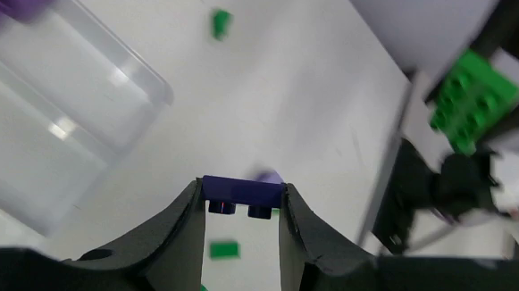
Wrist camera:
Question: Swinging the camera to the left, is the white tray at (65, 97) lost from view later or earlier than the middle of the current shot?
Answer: later

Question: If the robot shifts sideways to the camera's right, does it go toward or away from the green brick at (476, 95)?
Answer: toward

